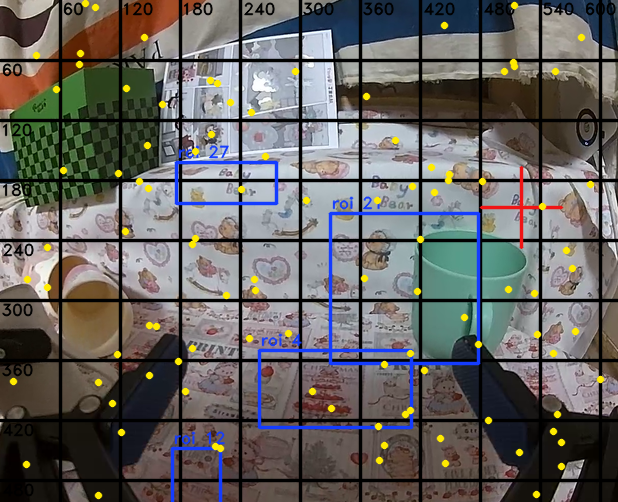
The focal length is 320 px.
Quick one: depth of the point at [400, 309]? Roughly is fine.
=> 30cm.
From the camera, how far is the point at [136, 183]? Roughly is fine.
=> 28cm.
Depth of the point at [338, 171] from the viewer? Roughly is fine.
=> 25cm.
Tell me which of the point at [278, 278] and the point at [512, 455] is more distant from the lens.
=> The point at [278, 278].
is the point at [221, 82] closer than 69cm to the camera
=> Yes.
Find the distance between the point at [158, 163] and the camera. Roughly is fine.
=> 36cm.
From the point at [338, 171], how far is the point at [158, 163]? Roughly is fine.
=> 25cm.
